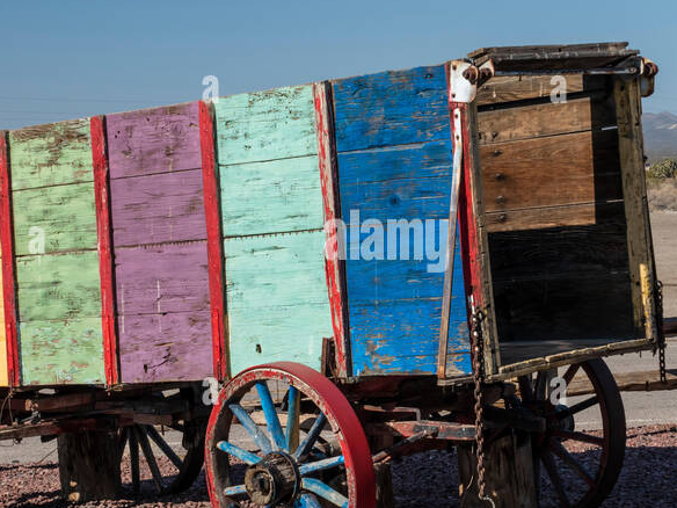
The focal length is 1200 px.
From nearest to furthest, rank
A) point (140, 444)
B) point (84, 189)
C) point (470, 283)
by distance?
point (470, 283)
point (84, 189)
point (140, 444)

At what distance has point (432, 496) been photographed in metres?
7.70

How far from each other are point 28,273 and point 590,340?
325cm

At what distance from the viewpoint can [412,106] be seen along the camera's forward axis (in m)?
5.60

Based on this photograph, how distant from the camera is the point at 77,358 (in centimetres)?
688

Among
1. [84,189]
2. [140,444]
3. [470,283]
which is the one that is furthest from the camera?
[140,444]

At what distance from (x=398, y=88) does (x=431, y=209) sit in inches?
22.9

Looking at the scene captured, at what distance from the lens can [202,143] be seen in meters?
6.20

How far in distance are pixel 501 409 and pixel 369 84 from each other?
189 cm

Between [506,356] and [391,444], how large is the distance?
2.61 ft

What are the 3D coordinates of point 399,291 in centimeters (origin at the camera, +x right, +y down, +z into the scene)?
(29, 18, 568)

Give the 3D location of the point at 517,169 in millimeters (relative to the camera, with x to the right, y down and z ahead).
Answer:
(1054, -494, 7064)

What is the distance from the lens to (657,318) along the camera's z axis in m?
6.50

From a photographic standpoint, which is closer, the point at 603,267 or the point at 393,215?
the point at 393,215

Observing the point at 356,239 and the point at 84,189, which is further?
the point at 84,189

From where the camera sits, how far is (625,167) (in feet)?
21.4

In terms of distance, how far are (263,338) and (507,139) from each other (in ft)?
6.57

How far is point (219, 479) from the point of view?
6.17 m

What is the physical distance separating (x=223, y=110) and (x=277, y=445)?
1708 mm

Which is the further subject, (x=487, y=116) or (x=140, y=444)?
(x=140, y=444)

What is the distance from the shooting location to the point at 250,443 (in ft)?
27.2

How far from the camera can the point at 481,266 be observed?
546 centimetres

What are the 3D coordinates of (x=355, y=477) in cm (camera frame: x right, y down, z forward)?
(8, 102, 547)
